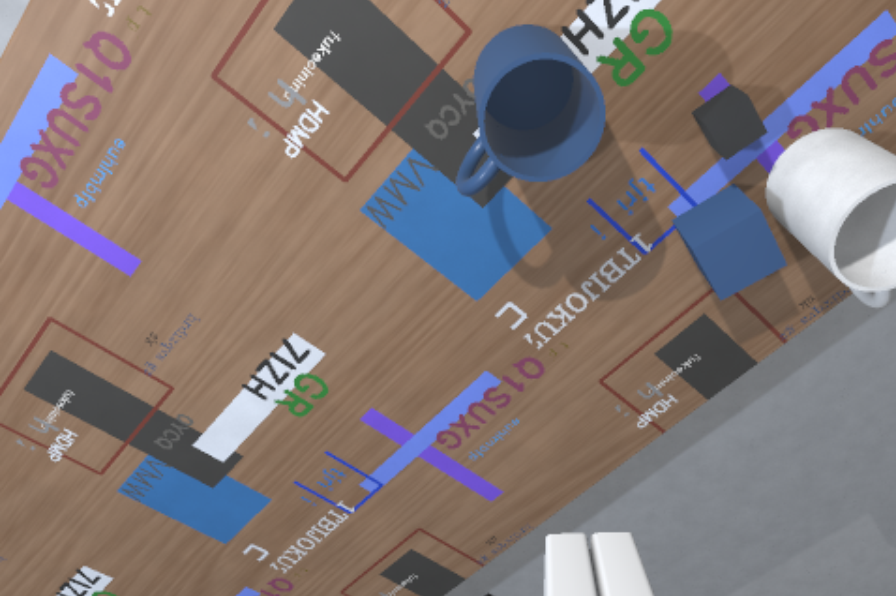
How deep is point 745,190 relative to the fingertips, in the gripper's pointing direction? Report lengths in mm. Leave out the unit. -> 389
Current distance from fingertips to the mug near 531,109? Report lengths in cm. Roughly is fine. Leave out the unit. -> 38
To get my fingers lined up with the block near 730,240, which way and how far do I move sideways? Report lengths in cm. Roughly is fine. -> 16 right
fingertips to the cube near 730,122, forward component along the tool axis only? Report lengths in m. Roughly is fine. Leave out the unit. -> 0.36
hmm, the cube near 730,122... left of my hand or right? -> right
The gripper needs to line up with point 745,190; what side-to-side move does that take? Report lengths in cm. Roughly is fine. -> 18 right
